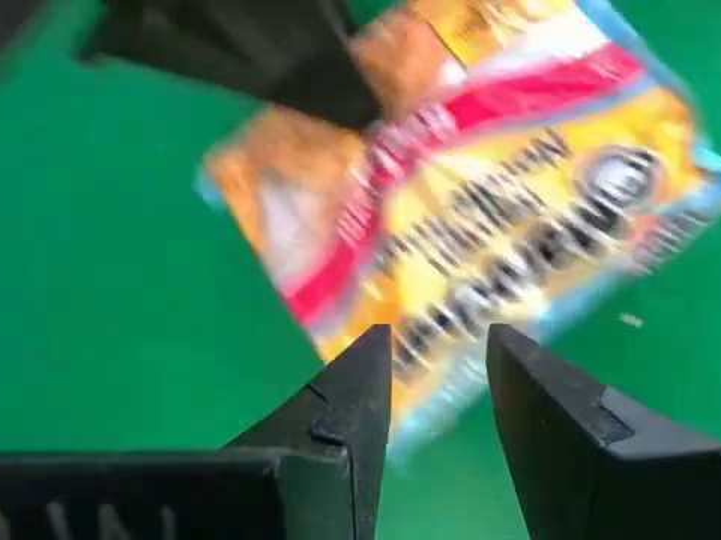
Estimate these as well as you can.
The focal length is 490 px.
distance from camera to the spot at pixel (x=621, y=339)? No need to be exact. Approximately 6 inches.
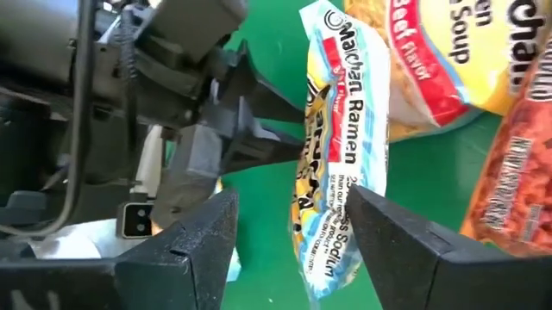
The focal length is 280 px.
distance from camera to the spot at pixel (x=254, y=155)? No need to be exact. Approximately 8 inches.
